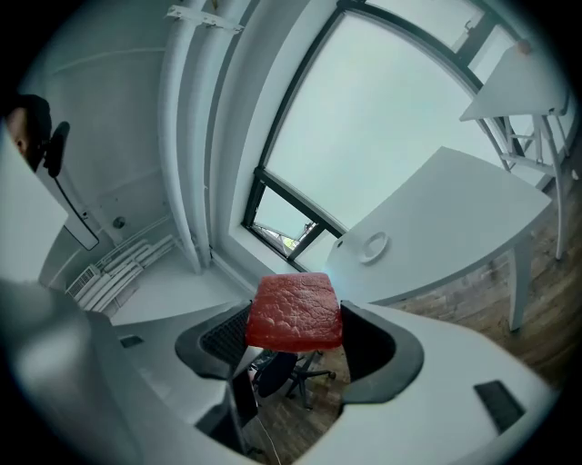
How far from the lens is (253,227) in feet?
6.35

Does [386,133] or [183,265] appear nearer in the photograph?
[386,133]

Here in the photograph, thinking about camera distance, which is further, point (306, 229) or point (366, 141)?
point (306, 229)

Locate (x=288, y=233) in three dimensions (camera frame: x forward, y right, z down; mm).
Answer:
(1989, -39, 22)

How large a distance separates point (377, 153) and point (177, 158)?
1.49 metres

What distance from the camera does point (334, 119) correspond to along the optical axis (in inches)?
31.60

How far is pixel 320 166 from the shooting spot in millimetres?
1069

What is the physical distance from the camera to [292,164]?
117.7cm

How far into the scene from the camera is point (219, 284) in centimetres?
224.1

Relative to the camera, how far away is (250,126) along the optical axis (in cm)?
79.9

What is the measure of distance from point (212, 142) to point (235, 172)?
0.32 meters

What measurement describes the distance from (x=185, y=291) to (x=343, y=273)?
260.3 cm

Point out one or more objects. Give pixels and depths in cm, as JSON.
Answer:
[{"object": "meat", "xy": [294, 313], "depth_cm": 9.9}]

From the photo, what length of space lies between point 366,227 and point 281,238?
4.938ft

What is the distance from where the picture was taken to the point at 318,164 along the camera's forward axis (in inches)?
42.03

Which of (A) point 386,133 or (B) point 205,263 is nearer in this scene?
(A) point 386,133

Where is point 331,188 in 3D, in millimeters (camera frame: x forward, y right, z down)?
(1134, 349, -383)

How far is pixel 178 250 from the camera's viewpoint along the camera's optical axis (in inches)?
85.81
